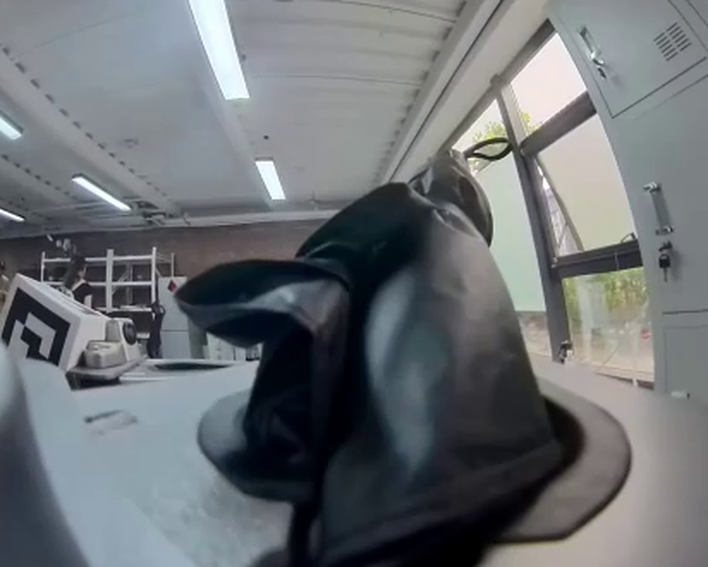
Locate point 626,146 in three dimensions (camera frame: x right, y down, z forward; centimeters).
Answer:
(57.5, -26.5, 31.1)

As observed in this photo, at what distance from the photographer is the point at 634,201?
33.0cm

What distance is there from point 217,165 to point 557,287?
4.204 meters

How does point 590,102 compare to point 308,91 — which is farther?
point 308,91

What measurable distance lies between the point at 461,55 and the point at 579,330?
2.190 metres

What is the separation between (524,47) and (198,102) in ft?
9.896

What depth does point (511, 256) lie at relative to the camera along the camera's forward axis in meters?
1.828

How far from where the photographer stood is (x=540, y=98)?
1166 millimetres

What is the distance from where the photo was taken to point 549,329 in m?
1.423

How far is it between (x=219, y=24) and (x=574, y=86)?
218.2cm

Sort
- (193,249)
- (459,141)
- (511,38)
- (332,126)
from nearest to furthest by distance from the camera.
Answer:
(511,38)
(459,141)
(332,126)
(193,249)

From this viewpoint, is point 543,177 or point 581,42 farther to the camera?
point 543,177

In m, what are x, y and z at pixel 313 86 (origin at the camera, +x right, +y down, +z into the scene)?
(-0.474, -1.835, 2.066)

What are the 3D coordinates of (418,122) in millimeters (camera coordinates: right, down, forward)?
(649, -1724, 2383)

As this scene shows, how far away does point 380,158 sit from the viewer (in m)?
3.615

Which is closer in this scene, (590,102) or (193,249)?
(590,102)

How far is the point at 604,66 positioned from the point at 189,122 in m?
3.491

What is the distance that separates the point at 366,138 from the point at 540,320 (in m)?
2.865

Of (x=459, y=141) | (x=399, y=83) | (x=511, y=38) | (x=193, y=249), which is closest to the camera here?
(x=511, y=38)

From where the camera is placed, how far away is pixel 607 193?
35.56 inches

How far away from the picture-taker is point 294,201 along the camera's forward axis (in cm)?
468.0

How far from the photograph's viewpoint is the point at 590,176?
0.980 metres

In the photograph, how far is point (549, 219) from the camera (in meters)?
1.346
